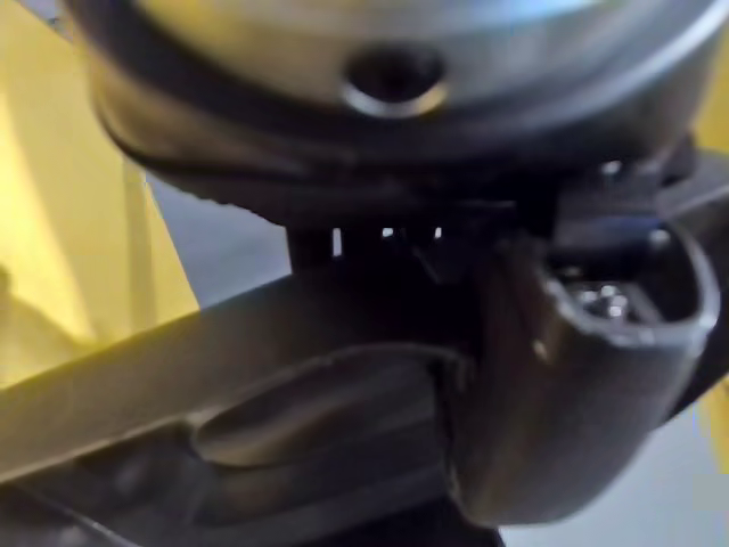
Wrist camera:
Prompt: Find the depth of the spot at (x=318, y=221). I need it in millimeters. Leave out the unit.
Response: 63

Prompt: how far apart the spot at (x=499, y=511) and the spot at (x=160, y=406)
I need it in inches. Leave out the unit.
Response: 3.0

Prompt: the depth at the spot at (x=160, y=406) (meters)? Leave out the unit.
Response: 0.078

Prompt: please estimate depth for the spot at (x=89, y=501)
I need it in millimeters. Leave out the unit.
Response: 113

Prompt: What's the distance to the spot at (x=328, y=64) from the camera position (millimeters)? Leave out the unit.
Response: 44

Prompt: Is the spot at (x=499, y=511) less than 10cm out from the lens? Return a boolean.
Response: True

